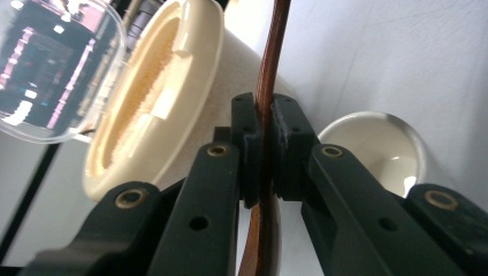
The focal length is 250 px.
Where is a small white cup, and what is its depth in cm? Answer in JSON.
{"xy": [373, 133], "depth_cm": 14.9}
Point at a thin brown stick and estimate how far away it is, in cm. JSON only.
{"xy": [259, 263], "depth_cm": 9.2}
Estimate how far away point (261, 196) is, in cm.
9.8
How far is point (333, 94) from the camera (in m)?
0.246
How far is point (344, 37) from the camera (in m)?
0.261
